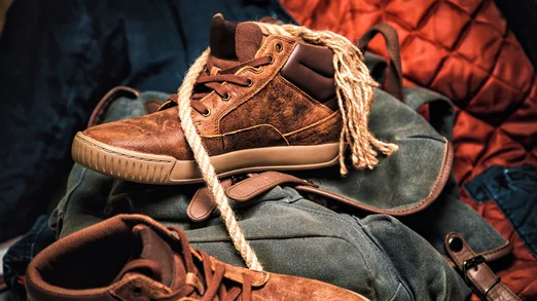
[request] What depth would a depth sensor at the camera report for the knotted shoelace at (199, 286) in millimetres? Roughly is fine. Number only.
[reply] 673
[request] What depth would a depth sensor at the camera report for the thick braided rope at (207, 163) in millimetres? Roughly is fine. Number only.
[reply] 751
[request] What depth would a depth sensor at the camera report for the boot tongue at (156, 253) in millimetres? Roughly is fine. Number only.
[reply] 658
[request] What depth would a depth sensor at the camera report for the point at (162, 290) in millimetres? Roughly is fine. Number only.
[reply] 648
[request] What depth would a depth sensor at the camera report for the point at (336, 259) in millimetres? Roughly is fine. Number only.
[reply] 735
